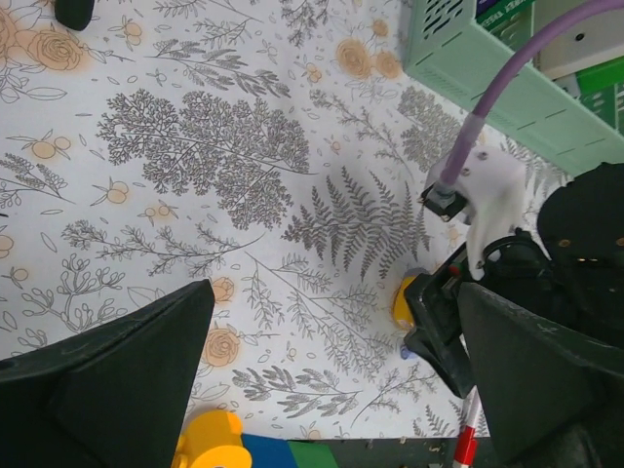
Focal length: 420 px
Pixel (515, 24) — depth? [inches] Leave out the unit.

16.9

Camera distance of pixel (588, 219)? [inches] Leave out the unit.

6.7

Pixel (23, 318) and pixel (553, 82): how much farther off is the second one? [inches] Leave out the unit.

6.5

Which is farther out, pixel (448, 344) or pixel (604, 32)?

pixel (604, 32)

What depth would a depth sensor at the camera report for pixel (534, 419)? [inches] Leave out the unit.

3.5

